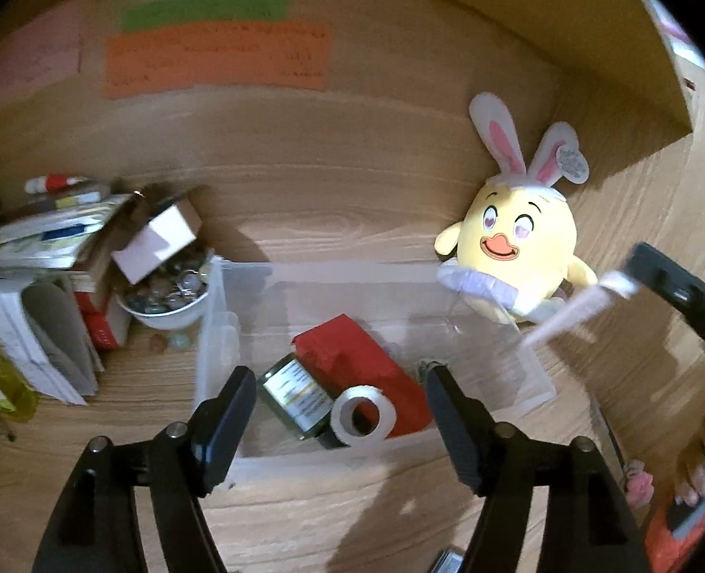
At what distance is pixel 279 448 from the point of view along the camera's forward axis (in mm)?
194

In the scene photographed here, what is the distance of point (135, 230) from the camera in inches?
6.95

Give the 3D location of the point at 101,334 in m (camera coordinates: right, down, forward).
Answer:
(-0.217, 0.040, 0.186)

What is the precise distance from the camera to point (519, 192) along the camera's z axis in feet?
0.917

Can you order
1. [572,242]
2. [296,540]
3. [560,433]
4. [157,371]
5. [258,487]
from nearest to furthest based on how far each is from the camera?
[296,540] < [258,487] < [157,371] < [560,433] < [572,242]

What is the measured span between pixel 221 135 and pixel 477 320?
312mm

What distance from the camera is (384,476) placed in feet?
0.630

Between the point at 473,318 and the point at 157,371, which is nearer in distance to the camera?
the point at 157,371

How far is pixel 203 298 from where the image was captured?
226 millimetres

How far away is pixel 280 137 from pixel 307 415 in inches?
9.44

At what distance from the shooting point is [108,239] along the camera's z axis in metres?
0.179

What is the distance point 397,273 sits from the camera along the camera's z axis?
275 mm

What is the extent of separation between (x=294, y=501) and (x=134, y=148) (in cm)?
32.5

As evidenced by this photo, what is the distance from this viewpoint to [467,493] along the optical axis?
18.5 cm

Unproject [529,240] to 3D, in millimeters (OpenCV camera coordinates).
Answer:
(188, -50, 272)

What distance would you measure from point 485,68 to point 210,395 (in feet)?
1.337

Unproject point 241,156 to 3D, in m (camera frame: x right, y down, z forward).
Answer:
(-0.103, -0.124, 0.248)

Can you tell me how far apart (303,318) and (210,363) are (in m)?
0.132

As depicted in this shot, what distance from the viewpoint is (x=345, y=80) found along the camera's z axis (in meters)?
0.230

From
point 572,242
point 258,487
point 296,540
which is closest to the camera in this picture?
point 296,540

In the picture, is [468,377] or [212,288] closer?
[212,288]

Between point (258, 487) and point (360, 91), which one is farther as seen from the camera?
point (360, 91)

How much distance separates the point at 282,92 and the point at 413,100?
0.442 ft
